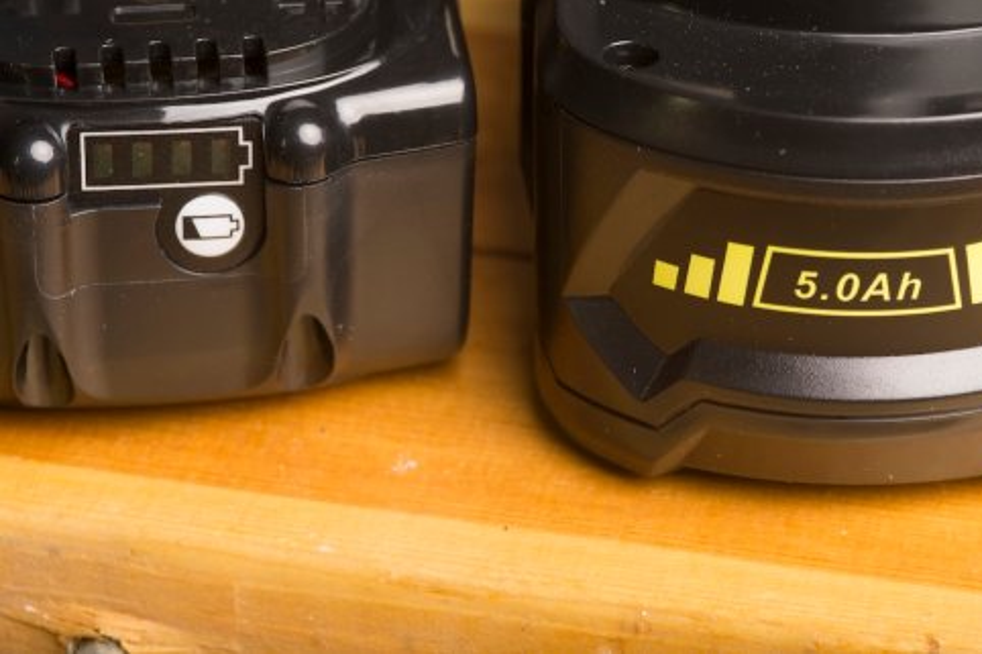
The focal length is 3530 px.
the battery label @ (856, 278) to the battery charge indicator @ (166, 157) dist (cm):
9
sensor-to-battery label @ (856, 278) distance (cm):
43
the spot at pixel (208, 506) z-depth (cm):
46
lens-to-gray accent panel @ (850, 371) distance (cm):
44
